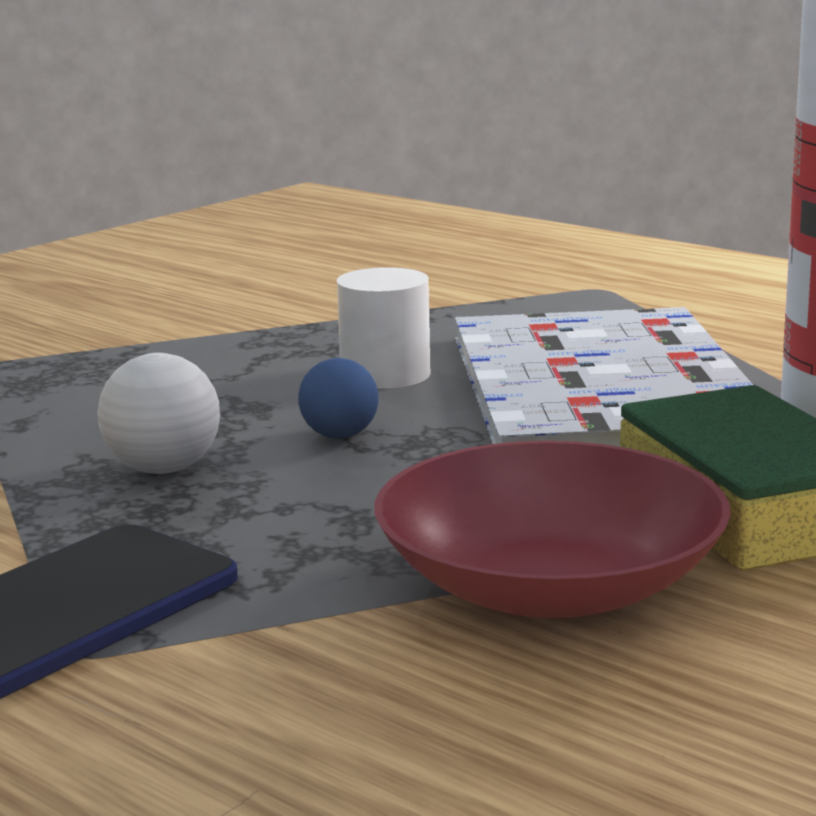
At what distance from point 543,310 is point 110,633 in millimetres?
480

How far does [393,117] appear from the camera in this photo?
12.282 ft

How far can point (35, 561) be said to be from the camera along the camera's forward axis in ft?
2.149

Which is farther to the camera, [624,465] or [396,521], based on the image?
[624,465]

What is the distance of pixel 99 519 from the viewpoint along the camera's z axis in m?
0.715

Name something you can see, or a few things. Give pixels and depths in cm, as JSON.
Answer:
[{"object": "cylinder", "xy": [386, 324], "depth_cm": 86.4}, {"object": "bowl", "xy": [552, 525], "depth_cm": 68.1}]

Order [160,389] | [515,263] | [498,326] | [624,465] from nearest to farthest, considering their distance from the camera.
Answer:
[624,465] → [160,389] → [498,326] → [515,263]

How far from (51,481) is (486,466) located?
0.212m

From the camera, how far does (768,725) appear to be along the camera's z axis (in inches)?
21.17

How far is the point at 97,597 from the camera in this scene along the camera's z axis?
2.039ft

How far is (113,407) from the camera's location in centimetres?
73.8

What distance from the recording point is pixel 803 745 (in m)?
0.525

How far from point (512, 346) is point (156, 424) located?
24.2cm

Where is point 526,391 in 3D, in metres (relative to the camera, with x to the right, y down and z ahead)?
(0.060, -0.009, 0.824)

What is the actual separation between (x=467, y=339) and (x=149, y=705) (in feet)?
1.311

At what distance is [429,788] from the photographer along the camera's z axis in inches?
19.94

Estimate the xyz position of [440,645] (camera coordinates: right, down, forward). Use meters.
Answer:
(0.012, 0.088, 0.596)

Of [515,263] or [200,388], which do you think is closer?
[200,388]
